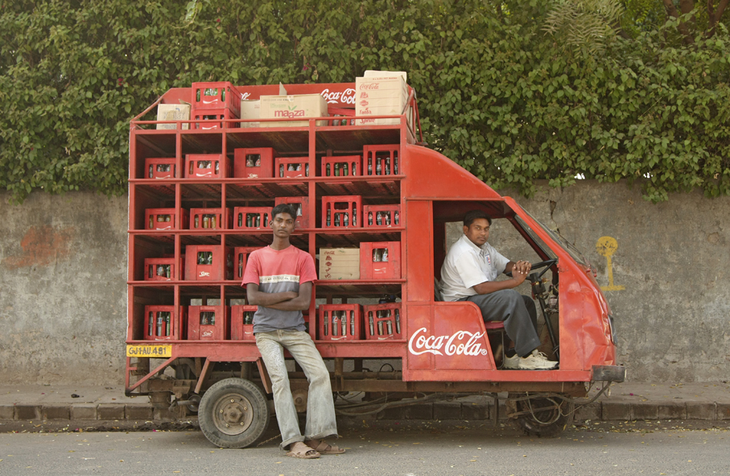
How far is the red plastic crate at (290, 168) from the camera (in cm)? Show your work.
Endpoints: (274, 168), (309, 167)
Real span ≈ 30.3 cm
Span in pixels = √((309 - 274)² + (168 - 167)²) = 35 px
Focal length ≈ 700 px
Depth = focal length · real span / span in pixels = 700 · 30.3 / 35 = 606.0 cm
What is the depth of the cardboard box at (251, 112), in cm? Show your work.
Endpoints: (250, 100), (250, 127)
Real span ≈ 26.1 cm
Span in pixels = 127 - 100 = 27 px
Depth = focal length · real span / span in pixels = 700 · 26.1 / 27 = 676.7 cm
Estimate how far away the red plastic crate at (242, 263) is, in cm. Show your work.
Endpoints: (241, 246), (241, 280)
Real span ≈ 29.8 cm
Span in pixels = 280 - 246 = 34 px
Depth = focal length · real span / span in pixels = 700 · 29.8 / 34 = 613.5 cm
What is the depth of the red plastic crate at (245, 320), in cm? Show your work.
Endpoints: (245, 304), (245, 340)
Real span ≈ 30.7 cm
Span in pixels = 340 - 304 = 36 px
Depth = focal length · real span / span in pixels = 700 · 30.7 / 36 = 596.9 cm
